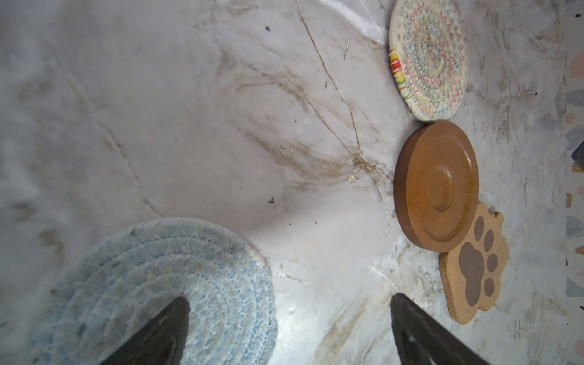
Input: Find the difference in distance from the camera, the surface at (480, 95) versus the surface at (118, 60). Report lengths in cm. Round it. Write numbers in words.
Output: Thirteen centimetres
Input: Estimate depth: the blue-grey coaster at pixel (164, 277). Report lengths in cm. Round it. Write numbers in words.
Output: Ten centimetres
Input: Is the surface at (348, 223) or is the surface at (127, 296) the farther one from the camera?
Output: The surface at (348, 223)
